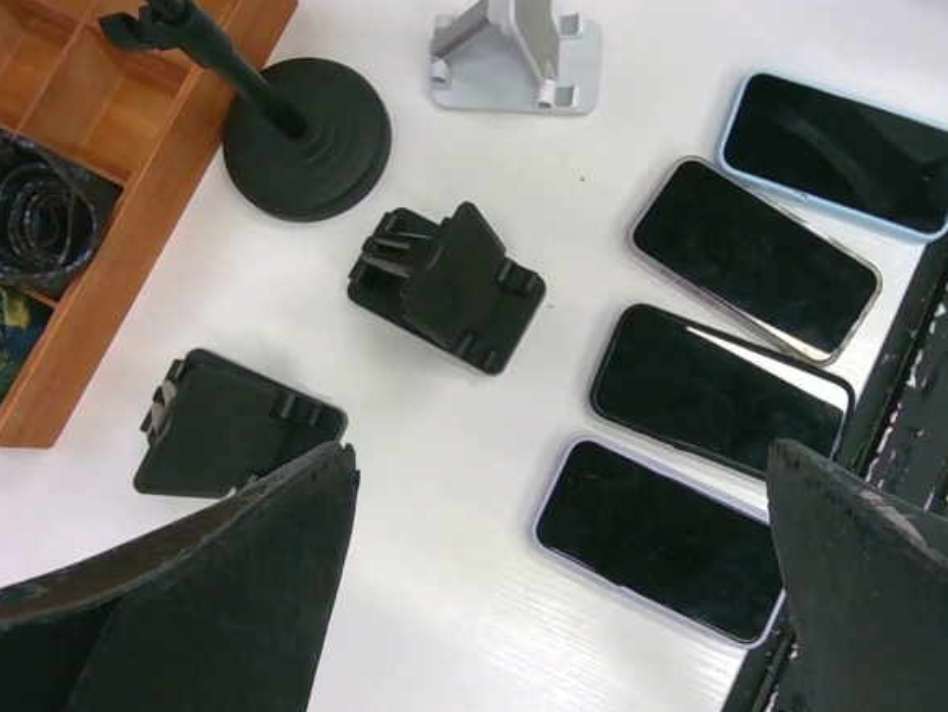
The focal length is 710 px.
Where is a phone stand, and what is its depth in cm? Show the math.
Location: (511, 82)
Edges: (431, 43), (601, 43)
Apparent size = 601 - 431 = 170 px
Physical size ~ 11.1 cm
Distance from the camera = focal length * physical size / apparent size = 710 * 11.1 / 170 = 46.4 cm
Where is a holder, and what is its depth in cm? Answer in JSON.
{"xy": [232, 425], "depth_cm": 38.7}
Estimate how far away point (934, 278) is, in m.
0.440
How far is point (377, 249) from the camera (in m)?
0.428
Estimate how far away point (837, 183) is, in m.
0.442
